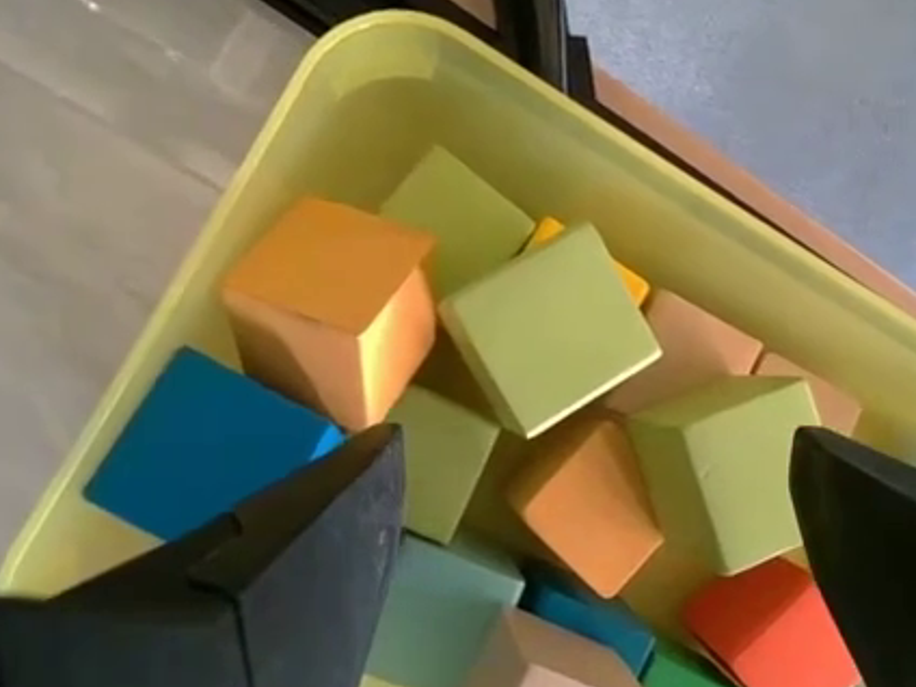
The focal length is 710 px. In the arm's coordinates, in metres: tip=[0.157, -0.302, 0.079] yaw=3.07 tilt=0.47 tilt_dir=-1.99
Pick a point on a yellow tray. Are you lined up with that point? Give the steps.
Yellow tray: pixel (301, 111)
Spot straight below the gripper: (531, 449)
Gap right in the picture ≈ -0.046 m
Gap up in the picture ≈ 0.059 m
Picture right, in the arm's axes = (cos(yaw), sin(yaw)) = (cos(3.07), sin(3.07)) = (-0.997, 0.072)
Picture up, in the arm's axes = (-sin(yaw), cos(yaw)) = (-0.072, -0.997)
Move = gap right × picture right + gap up × picture up = -0.046 × (-0.997, 0.072) + 0.059 × (-0.072, -0.997) = (0.042, -0.062) m
New position = tip + move = (0.157, -0.302) + (0.042, -0.062) = (0.199, -0.364) m
Distance to move = √(0.042² + (-0.062)²) = 0.075 m
Lined up (within 0.02 m)? 0.075 ≥ 0.02, so no
